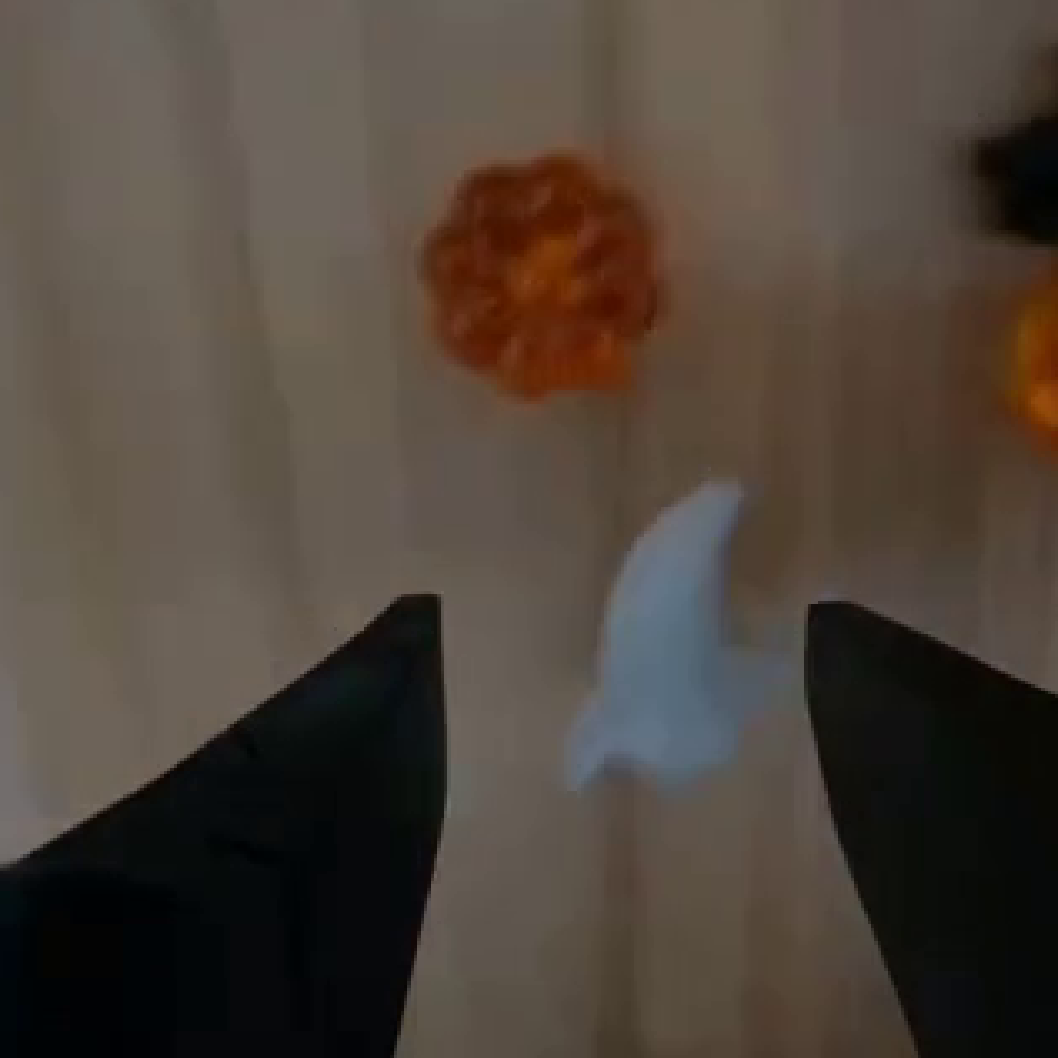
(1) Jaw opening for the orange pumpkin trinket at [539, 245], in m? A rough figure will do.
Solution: Somewhere near 0.02 m.
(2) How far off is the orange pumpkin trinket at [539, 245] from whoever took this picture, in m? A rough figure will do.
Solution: 0.10 m.
